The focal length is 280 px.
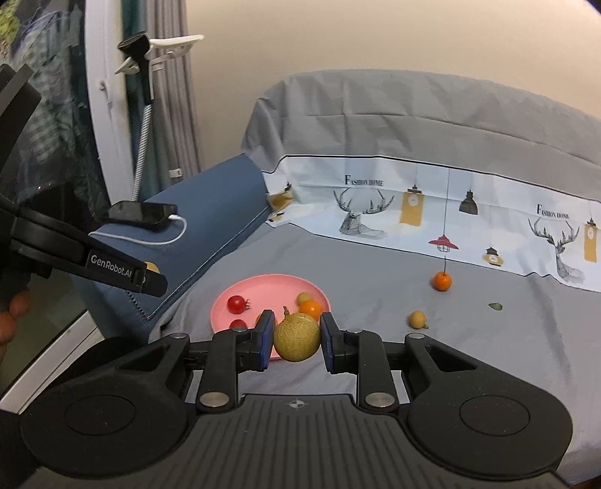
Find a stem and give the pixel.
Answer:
(286, 313)

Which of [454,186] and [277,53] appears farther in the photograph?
[277,53]

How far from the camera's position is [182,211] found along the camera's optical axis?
1.711ft

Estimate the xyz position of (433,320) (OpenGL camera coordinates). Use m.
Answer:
(0.234, -0.118, -0.440)

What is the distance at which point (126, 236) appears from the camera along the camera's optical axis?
42.1 cm

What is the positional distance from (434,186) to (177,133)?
96.1 centimetres

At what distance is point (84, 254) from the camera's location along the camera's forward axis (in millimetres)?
96

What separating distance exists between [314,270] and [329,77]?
0.57 meters

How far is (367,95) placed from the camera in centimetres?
68.9

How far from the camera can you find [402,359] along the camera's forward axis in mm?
88

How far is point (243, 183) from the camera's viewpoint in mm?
704

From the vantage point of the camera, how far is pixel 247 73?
91.5cm

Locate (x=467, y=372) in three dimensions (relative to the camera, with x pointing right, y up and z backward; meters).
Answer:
(0.046, -0.033, -0.062)

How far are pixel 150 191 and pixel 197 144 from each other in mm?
342

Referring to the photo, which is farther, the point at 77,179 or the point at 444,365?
the point at 77,179

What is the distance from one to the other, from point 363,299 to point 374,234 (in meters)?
0.25

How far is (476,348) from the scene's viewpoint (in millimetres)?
371

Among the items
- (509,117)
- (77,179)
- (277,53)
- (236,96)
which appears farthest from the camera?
(77,179)

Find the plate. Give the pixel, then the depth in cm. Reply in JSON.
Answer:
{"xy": [271, 288], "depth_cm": 52.5}
